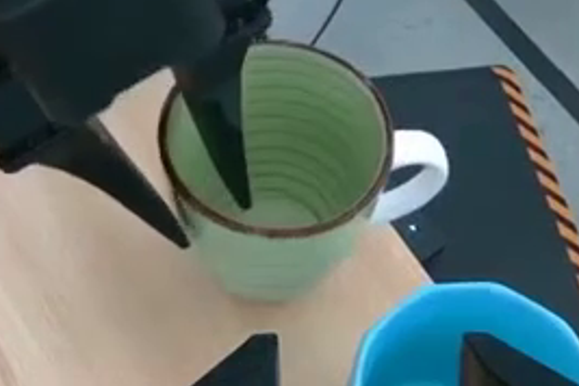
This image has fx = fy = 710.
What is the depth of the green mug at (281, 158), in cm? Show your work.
True size ~ 9.4 cm
Edge pixels: (185, 228), (377, 90)
Size in pixels = sqrt((377 - 185)**2 + (228 - 90)**2) = 236 px
Depth = focal length * true size / size in pixels = 710 * 9.4 / 236 = 28.3 cm
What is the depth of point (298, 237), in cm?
26.3
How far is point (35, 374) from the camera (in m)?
0.319
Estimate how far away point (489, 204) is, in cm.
152.6
